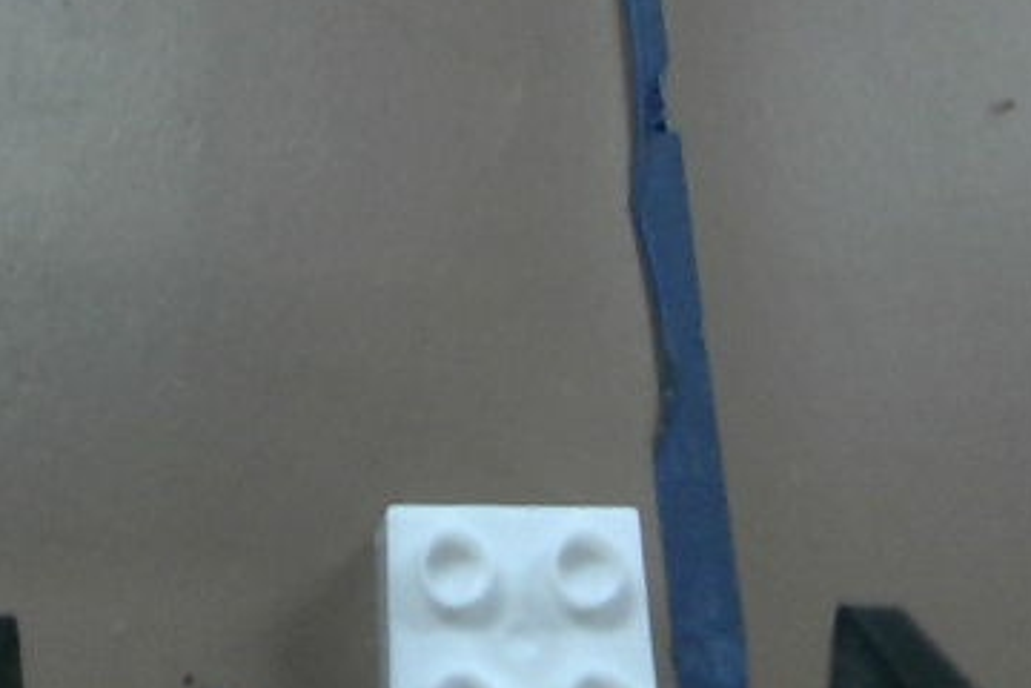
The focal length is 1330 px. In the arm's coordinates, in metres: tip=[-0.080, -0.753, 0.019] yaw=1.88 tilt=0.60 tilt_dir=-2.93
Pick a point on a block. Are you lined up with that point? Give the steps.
Block: at (522, 683)
Where the gripper would land, going straight down: (418, 646)
Offset right in the picture ≈ 0.012 m
Offset up in the picture ≈ -0.004 m
Picture right, in the arm's axes = (cos(yaw), sin(yaw)) = (cos(1.88), sin(1.88)) = (-0.304, 0.953)
Picture up, in the arm's axes = (-sin(yaw), cos(yaw)) = (-0.953, -0.304)
Move = offset right × picture right + offset up × picture up = 0.012 × (-0.304, 0.953) + (-0.004) × (-0.953, -0.304) = (0.000, 0.013) m
Goal = tip + move = (-0.080, -0.753) + (0.000, 0.013) = (-0.080, -0.740) m
Distance to move = √(0.000² + 0.013²) = 0.013 m
Lined up (within 0.02 m)? 0.013 < 0.02, so yes
